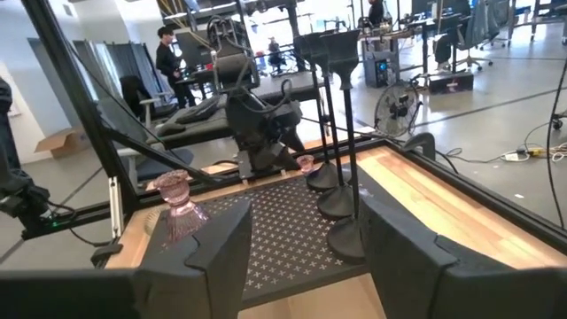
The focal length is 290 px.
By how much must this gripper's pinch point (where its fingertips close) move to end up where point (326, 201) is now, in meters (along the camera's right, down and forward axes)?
(0.047, 0.033, 0.256)

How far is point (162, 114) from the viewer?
3.653m

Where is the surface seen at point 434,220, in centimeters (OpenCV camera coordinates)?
(27.3, 10.5, 50.6)

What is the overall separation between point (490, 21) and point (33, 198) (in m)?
5.835

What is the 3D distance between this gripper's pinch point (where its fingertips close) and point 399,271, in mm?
40

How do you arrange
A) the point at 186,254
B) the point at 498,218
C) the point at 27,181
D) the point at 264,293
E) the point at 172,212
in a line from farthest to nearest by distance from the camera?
the point at 27,181 > the point at 498,218 > the point at 172,212 > the point at 264,293 > the point at 186,254

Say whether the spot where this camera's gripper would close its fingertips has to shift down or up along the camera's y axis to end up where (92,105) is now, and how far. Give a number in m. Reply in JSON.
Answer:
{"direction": "up", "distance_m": 0.145}

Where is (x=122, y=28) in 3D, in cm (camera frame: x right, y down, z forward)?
(-269.1, -224.9, 482.2)

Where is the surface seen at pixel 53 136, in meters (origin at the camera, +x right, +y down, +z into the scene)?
(-3.829, -0.420, 4.770)

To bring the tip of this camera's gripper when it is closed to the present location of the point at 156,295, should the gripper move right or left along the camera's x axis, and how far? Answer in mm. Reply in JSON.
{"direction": "left", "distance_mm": 27}

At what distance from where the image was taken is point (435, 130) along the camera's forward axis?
2.878m

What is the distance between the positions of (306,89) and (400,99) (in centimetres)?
189.5

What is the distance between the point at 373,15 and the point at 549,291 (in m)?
5.361

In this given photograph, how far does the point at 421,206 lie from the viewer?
54.5cm

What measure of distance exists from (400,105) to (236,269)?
9.616ft

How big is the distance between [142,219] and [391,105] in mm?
2588

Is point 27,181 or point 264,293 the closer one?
point 264,293

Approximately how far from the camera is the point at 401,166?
70.0 centimetres

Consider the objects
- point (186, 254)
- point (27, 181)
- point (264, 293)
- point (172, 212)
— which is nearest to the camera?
point (186, 254)

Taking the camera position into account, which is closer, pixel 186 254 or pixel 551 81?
pixel 186 254

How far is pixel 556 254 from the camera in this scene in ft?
1.296

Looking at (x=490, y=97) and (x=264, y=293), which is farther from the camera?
(x=490, y=97)

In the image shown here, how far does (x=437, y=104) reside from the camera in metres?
3.582

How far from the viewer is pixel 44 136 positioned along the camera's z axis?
4.658 meters

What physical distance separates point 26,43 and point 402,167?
6055mm

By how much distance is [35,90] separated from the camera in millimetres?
4573

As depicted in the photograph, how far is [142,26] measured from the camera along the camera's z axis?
4865 mm
